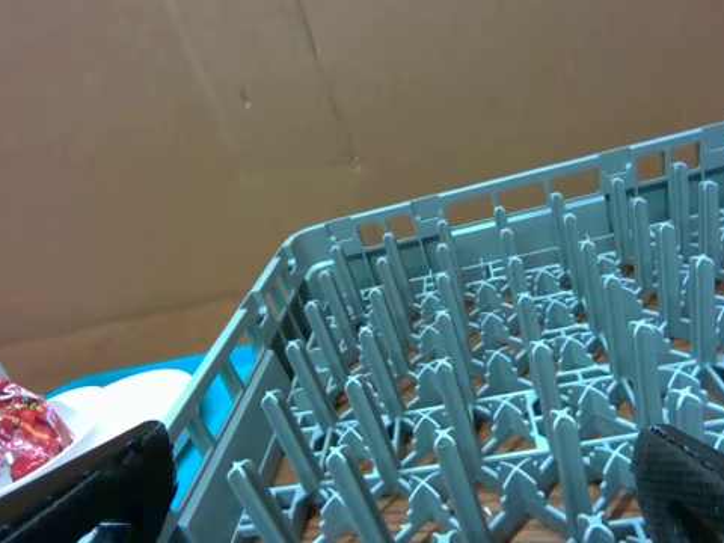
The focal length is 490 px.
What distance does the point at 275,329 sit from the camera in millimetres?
429

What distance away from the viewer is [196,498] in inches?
11.25

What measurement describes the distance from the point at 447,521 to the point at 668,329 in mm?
219

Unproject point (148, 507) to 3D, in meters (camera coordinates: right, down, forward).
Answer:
(-0.038, 0.042, 0.090)

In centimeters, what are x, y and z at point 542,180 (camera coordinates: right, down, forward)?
(17.7, -9.0, 46.6)

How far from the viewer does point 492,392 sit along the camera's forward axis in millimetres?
343

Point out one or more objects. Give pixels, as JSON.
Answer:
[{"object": "grey dish rack", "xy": [531, 347]}]

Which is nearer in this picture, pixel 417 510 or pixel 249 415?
pixel 417 510

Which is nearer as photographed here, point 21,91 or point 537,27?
point 537,27

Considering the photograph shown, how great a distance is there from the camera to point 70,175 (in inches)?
27.09

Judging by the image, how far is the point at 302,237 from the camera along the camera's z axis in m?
0.52

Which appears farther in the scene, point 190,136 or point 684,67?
point 190,136

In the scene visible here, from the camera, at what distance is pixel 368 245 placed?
1.732 feet

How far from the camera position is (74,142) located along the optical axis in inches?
26.11

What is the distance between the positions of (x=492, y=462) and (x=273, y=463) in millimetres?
161

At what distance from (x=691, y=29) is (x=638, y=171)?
0.15 metres

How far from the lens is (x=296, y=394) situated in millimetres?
385

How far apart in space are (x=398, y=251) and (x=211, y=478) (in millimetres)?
283
